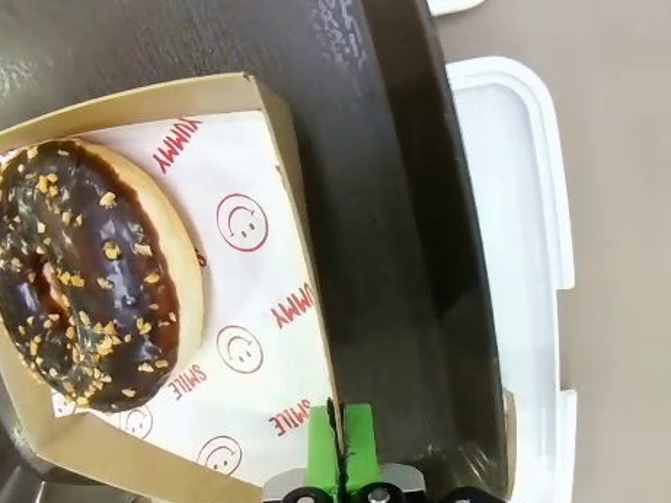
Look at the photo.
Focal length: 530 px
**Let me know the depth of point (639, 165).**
366 mm

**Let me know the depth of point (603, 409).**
439 mm

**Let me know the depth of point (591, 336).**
419 mm

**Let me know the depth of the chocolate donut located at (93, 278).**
133 mm

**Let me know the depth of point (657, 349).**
413 mm

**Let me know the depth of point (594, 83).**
353 mm

